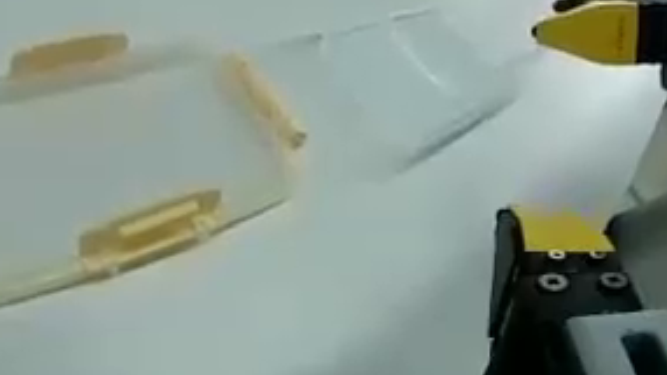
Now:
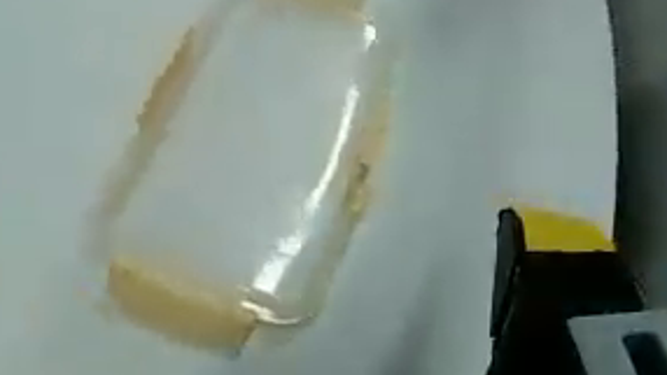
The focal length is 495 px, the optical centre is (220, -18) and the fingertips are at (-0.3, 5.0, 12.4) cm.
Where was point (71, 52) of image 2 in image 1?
[47, 0]
